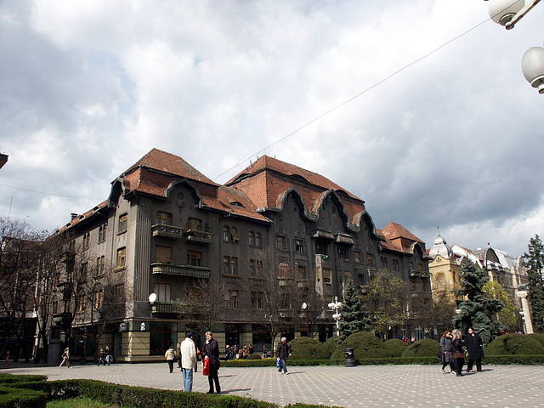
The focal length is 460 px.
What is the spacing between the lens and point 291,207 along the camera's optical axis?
50062 mm

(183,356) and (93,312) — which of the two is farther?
(93,312)

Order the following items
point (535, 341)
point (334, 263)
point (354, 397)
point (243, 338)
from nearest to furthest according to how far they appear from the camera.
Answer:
point (354, 397)
point (535, 341)
point (243, 338)
point (334, 263)

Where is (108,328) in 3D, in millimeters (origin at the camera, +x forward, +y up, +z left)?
(38031, -10206, 13410)

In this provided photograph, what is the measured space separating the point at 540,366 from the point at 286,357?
432 inches

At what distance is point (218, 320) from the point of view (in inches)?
1543

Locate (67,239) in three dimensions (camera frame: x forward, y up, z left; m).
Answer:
(43.19, -3.28, 19.03)

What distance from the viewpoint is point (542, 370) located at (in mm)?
18078

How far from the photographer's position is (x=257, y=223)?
152 ft

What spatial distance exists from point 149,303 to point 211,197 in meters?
12.0

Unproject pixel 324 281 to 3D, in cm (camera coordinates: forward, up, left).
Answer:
(5000, -838, -563)

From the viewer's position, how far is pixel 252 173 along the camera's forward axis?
2052 inches

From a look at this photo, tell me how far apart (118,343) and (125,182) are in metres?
13.1

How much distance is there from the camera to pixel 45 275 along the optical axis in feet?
132

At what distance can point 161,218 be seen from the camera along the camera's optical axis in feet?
128

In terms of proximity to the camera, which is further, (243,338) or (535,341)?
(243,338)

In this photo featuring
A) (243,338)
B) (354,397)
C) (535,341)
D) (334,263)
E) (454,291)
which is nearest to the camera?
(354,397)

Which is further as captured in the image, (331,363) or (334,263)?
(334,263)

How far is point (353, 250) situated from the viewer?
56156 mm

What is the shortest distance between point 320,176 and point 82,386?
169 feet

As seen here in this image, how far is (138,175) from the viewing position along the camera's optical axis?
1531 inches

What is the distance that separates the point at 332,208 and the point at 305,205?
19.9ft

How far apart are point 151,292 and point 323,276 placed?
792 inches
